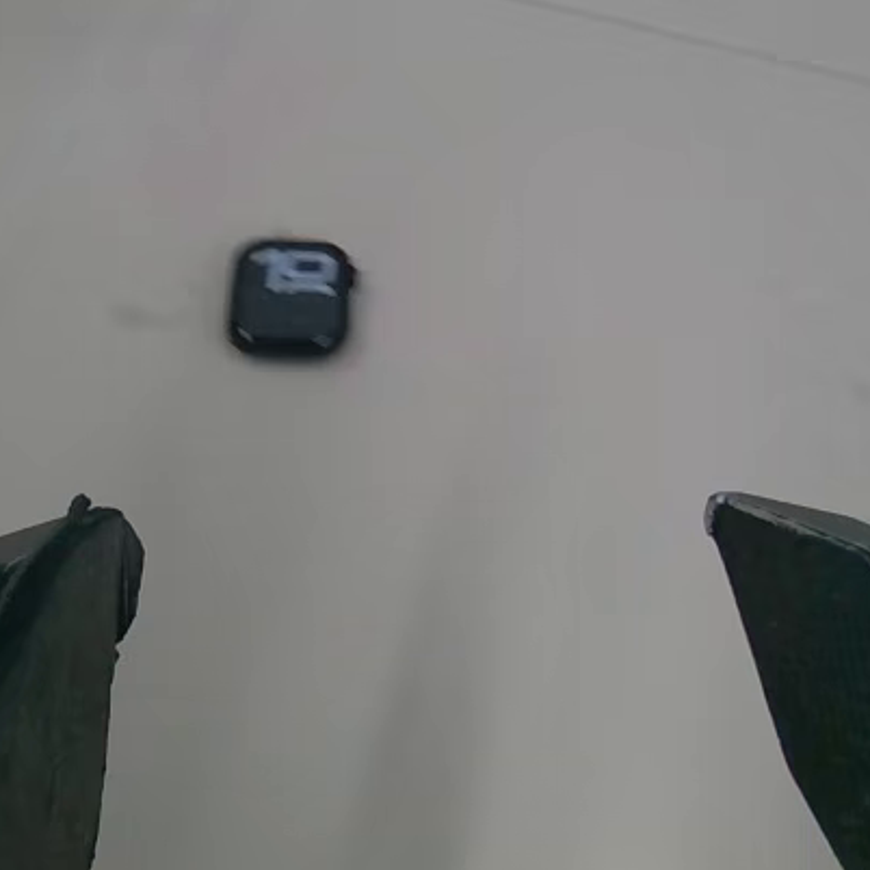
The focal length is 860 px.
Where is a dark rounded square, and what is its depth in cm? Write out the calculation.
Position in the image: (291, 284)
Opposite edges: (230, 298), (347, 298)
Apparent span = 347 − 230 = 117 px
Actual span ≈ 3.3 cm
Distance from the camera = focal length × actual span ÷ apparent span = 860 × 3.3 ÷ 117 = 24.3 cm
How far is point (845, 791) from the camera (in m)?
0.07
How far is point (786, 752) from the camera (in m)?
0.08
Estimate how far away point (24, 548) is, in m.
0.08
